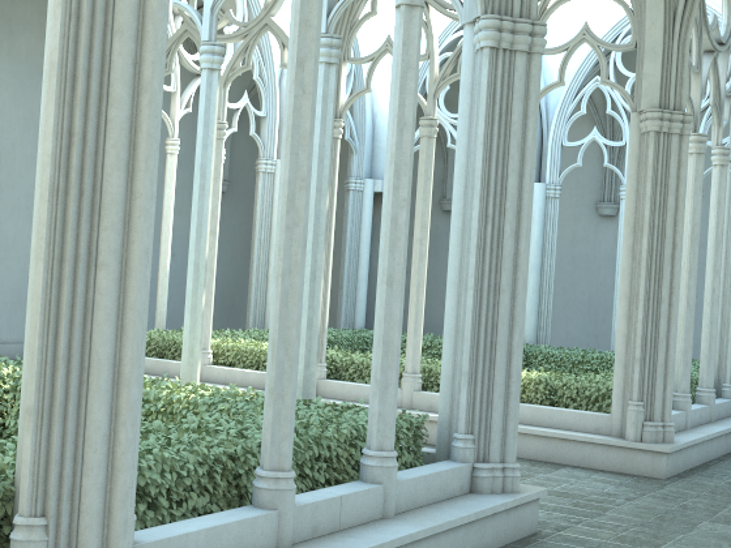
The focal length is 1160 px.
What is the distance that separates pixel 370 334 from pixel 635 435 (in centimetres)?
1065

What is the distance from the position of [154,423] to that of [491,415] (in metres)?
2.99

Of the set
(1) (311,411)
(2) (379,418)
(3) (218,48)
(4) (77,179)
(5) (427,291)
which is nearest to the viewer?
(4) (77,179)

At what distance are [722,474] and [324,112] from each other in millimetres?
6734

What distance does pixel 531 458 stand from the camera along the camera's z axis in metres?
13.6

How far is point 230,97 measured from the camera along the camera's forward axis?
2640 centimetres

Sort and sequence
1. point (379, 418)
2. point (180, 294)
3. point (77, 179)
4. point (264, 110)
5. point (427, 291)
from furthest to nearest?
point (427, 291), point (180, 294), point (264, 110), point (379, 418), point (77, 179)

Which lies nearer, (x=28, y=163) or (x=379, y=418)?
(x=379, y=418)

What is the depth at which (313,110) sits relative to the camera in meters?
6.76

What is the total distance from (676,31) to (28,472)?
33.5ft

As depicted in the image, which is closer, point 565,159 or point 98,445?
point 98,445

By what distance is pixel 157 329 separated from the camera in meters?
18.4

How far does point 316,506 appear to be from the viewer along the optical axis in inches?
277

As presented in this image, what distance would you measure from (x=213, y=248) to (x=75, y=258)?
11.3 meters

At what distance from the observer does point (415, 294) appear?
14734mm

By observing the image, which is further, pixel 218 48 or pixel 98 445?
pixel 218 48

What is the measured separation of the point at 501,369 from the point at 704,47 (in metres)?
7.92

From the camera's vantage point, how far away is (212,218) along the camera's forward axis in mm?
16383

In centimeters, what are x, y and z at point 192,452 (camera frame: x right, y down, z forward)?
(-101, 104, 670)

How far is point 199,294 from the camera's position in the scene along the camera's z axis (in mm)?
10738

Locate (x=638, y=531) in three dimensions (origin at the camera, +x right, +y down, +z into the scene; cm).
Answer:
(228, 215, 983)

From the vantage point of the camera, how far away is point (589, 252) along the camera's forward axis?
1056 inches

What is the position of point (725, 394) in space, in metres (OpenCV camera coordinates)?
(5.19, 1.74, 17.08)
